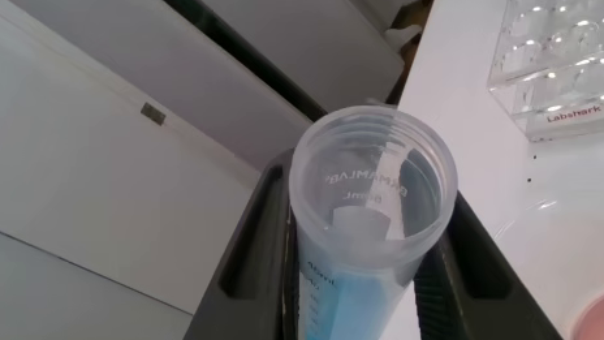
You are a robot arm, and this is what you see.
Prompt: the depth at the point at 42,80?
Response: The point at 42,80 sits about 28.5 inches away.

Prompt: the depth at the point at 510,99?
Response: The point at 510,99 sits about 12.3 inches away.

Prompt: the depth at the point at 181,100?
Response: The point at 181,100 sits about 40.6 inches away.

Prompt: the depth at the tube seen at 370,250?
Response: The tube seen at 370,250 sits about 3.3 inches away.

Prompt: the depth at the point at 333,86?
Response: The point at 333,86 sits about 65.0 inches away.

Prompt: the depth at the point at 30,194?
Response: The point at 30,194 sits about 32.3 inches away.

